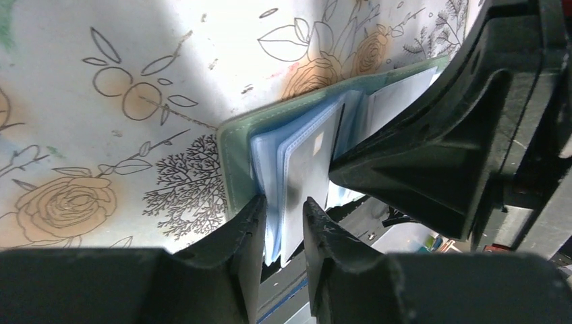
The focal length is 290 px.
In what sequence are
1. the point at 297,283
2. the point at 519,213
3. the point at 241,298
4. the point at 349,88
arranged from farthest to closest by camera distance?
the point at 297,283 → the point at 349,88 → the point at 519,213 → the point at 241,298

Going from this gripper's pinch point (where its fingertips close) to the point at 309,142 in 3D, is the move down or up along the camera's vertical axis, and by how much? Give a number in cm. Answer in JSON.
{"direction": "up", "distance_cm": 3.0}

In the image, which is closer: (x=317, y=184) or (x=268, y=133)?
(x=268, y=133)

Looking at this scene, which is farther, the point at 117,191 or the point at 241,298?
the point at 117,191

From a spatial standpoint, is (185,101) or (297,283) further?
(297,283)

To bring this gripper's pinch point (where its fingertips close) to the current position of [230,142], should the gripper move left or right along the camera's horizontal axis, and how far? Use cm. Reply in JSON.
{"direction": "left", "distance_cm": 2.2}

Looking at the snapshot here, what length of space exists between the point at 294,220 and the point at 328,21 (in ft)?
0.349

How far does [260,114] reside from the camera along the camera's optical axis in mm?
123

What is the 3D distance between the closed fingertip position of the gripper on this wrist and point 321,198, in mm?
48

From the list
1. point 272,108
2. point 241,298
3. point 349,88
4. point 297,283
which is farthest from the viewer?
point 297,283

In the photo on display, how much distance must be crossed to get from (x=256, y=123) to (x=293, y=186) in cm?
4.2

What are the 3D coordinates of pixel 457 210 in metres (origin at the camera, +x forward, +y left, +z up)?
(0.130, -0.077, -0.021)

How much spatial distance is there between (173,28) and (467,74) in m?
0.091

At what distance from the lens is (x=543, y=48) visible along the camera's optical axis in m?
0.072

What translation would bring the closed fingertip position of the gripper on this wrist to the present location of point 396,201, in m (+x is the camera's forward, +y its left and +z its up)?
(0.009, -0.062, -0.001)

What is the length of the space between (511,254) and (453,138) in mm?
79

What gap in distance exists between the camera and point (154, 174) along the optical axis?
10.8 cm

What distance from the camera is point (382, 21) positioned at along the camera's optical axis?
0.143m

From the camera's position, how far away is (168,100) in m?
0.095

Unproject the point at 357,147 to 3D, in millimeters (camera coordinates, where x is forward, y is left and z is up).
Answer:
(162, -39, 10)

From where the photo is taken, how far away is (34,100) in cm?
7.3

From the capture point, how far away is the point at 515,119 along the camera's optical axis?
0.271 feet

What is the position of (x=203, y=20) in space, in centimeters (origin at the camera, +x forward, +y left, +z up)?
(8.8, 2.6, 4.4)

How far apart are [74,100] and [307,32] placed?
0.084 m

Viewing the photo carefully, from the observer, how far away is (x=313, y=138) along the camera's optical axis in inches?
5.67

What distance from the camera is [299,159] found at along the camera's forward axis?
0.142m

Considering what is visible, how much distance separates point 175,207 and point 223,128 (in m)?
0.040
